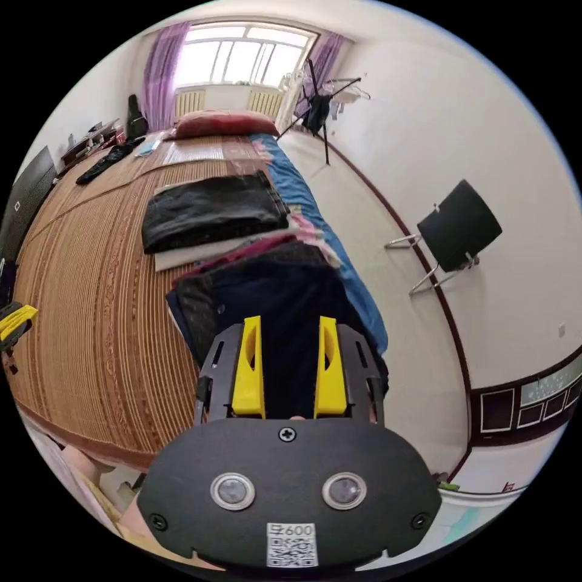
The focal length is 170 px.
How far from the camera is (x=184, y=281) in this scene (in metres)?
0.297

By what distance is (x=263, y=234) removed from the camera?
51.4cm
